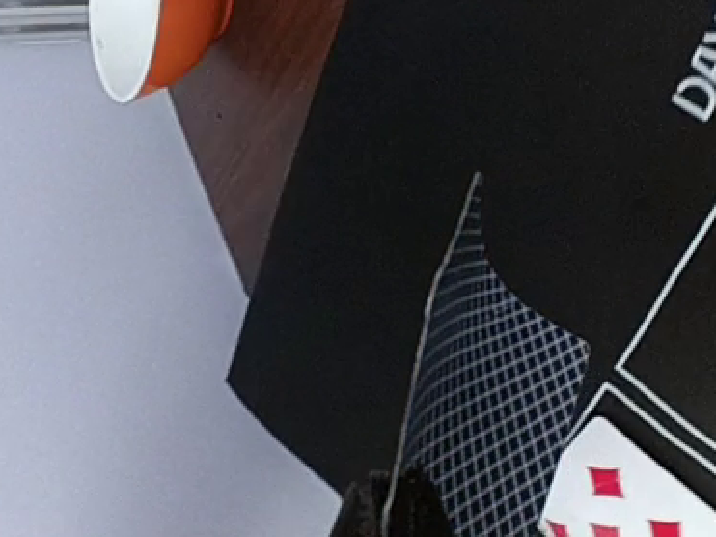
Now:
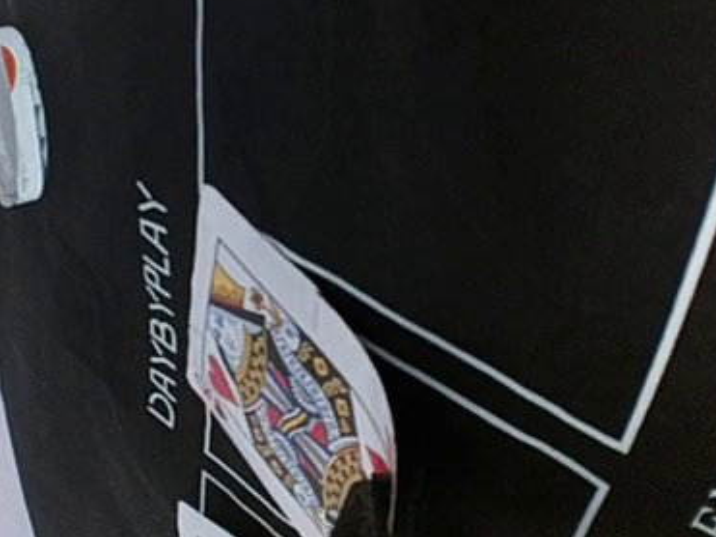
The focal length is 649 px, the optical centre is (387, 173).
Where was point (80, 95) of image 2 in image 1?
out of view
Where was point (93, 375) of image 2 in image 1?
[563, 72]
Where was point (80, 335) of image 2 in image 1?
[565, 21]
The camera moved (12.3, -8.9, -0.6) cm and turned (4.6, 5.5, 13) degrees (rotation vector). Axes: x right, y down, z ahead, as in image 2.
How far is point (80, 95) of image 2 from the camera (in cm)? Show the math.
Same point in image 1: out of view, so can't triangulate
Depth ≈ 15.3 cm
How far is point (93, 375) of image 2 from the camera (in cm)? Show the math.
Same point in image 1: (563, 72)
Lens distortion: too large to triangulate
Depth ≈ 19.2 cm
